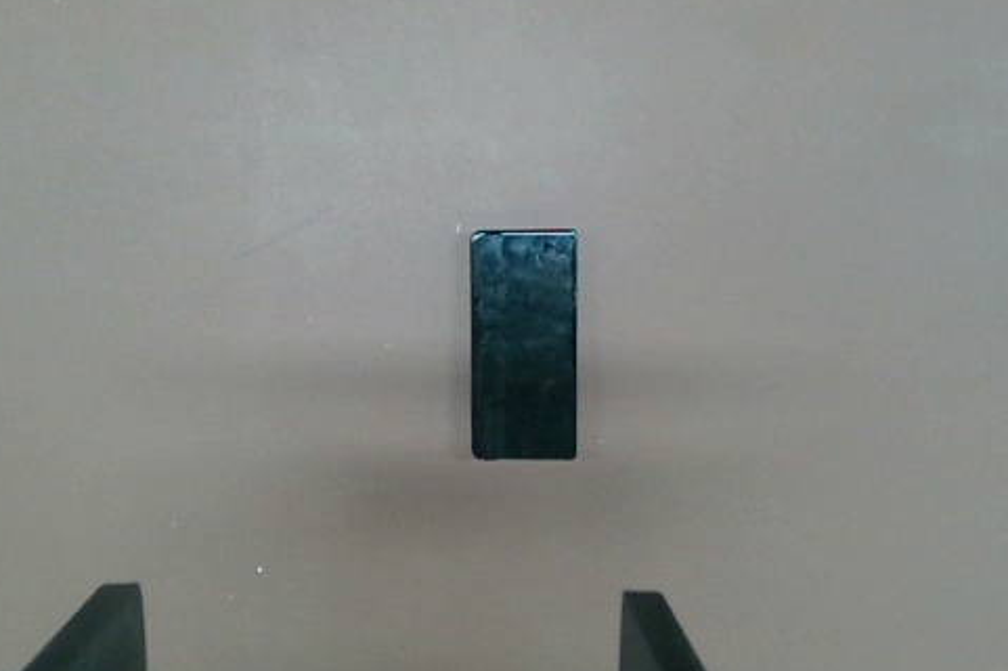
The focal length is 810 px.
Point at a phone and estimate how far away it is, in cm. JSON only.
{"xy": [522, 344], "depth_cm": 55.2}
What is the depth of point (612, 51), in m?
0.54
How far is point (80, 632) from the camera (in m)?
0.13
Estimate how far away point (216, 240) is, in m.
0.55
